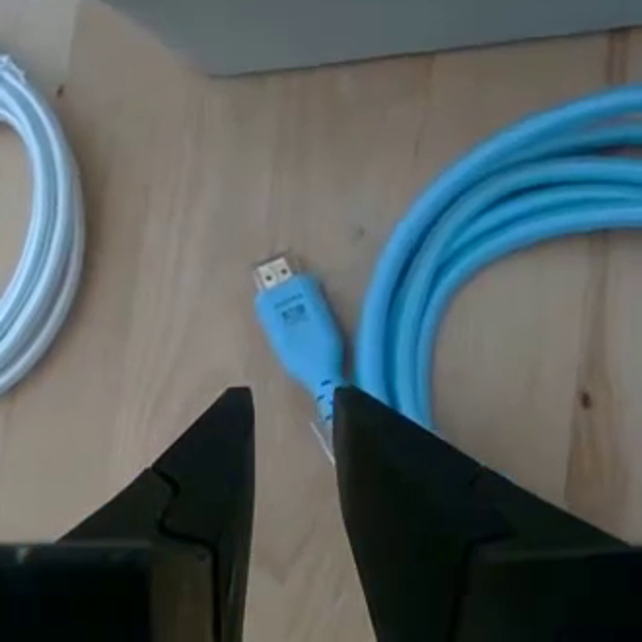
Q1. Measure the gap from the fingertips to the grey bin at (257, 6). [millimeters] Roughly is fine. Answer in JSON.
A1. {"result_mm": 112}

